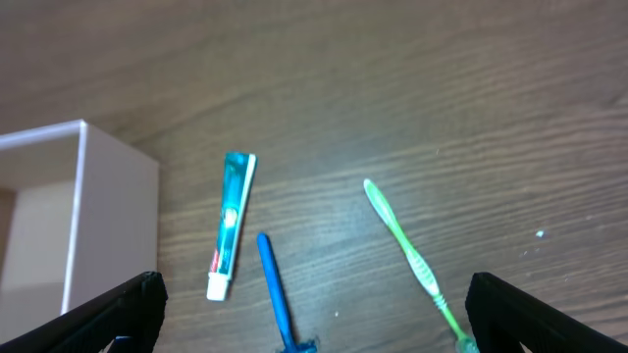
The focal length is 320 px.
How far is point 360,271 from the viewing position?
29.3 cm

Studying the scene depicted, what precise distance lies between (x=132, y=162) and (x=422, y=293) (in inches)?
11.83

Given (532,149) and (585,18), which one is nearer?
(532,149)

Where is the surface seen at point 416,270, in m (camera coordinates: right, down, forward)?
(0.092, 0.083, 0.278)

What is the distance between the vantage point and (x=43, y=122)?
0.41 metres

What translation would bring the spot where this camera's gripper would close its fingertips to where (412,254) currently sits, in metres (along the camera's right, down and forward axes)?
(0.090, 0.036, 0.187)

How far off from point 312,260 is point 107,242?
17.6cm

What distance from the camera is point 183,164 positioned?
358mm

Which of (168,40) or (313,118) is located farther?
(168,40)

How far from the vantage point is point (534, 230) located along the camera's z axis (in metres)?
0.28

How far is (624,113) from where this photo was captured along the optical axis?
0.30m

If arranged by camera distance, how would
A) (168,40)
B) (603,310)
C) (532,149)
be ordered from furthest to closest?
1. (168,40)
2. (532,149)
3. (603,310)

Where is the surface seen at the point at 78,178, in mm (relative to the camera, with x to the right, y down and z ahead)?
(-182, 3, 247)

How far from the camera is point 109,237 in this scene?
262 mm

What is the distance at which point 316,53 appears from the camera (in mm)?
379

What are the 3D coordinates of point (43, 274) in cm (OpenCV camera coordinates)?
(-28.9, 10.7, 34.0)

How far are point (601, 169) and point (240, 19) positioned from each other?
428 millimetres

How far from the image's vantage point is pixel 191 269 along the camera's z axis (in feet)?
1.04

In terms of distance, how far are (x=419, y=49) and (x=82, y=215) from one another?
1.189 ft

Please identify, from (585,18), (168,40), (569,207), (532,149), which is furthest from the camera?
(168,40)

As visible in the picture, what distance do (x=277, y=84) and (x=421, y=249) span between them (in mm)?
238

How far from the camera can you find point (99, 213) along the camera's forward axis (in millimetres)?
257

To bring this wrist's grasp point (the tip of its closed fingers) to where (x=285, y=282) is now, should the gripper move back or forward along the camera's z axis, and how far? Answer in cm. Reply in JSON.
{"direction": "forward", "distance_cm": 20.5}

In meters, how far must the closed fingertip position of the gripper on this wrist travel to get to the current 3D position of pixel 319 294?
0.21

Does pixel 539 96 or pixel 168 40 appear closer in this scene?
pixel 539 96

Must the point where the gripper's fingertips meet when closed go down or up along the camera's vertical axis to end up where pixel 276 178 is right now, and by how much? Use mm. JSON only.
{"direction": "up", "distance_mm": 31}

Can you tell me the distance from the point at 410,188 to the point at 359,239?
70 mm
